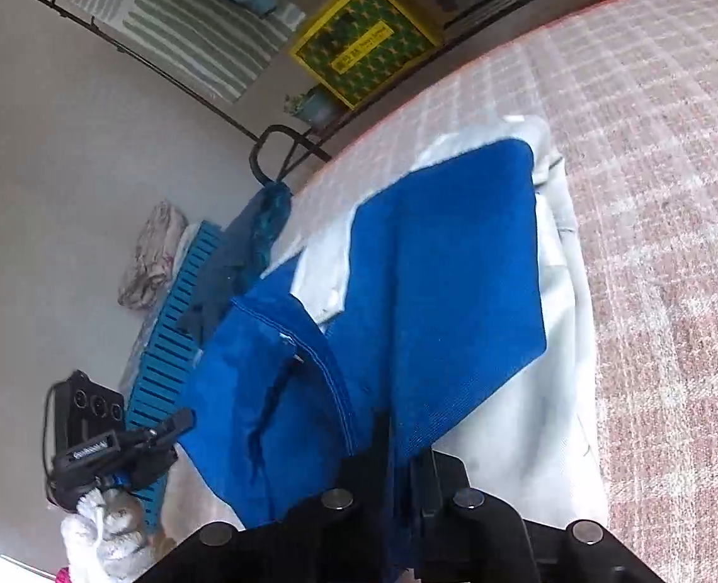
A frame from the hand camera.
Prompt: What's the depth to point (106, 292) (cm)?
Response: around 220.2 centimetres

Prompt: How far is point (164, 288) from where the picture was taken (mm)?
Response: around 2128 millimetres

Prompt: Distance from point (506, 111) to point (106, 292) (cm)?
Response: around 263.2 centimetres

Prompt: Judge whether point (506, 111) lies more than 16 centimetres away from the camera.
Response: yes

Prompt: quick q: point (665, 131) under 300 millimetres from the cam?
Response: yes

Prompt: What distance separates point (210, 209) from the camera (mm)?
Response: around 2106 millimetres

